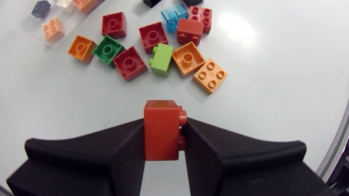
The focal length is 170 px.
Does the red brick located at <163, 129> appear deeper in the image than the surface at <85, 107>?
no
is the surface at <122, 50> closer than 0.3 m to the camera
yes
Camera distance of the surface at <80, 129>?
I'd say 21.2 cm.
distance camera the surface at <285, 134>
It's 20.9 cm away.
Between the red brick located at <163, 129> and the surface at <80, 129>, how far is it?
approx 17.8 cm
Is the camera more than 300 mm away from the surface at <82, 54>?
no
